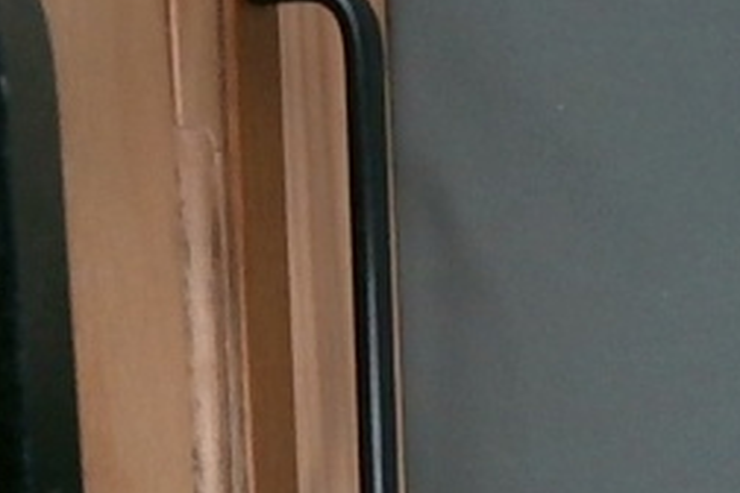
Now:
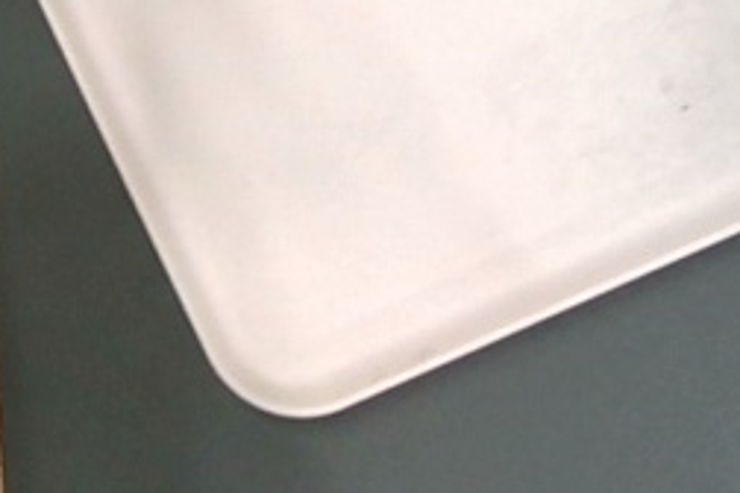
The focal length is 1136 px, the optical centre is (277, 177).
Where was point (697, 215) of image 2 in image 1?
out of view
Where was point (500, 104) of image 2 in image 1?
out of view
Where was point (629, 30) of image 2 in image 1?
out of view
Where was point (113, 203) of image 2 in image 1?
out of view
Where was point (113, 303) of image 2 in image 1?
out of view
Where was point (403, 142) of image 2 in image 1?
out of view
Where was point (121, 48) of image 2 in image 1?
out of view
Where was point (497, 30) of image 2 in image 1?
out of view
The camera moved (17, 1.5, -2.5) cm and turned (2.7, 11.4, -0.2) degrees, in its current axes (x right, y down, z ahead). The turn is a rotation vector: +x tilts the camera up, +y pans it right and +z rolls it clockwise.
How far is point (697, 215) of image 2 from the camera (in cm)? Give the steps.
In image 1: out of view, so can't triangulate
Depth ≈ 36.8 cm
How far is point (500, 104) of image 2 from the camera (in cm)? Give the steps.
In image 1: out of view, so can't triangulate
Depth ≈ 37.7 cm
